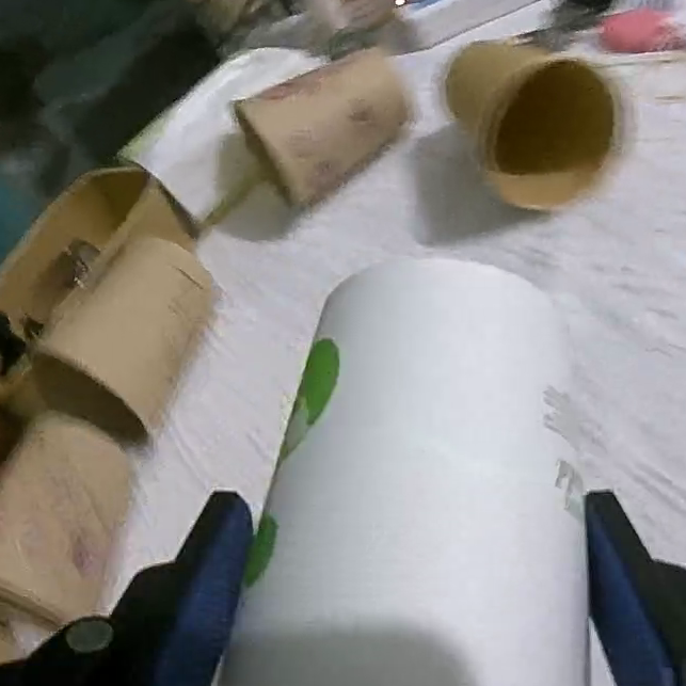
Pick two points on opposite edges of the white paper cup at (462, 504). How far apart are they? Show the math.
True size ≈ 5.1 cm
Edge pixels: (270, 490), (581, 514)
Size in pixels = √((581 - 270)² + (514 - 490)²) = 312 px
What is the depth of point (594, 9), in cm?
36.9
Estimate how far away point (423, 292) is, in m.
0.12
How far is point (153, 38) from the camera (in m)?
0.99
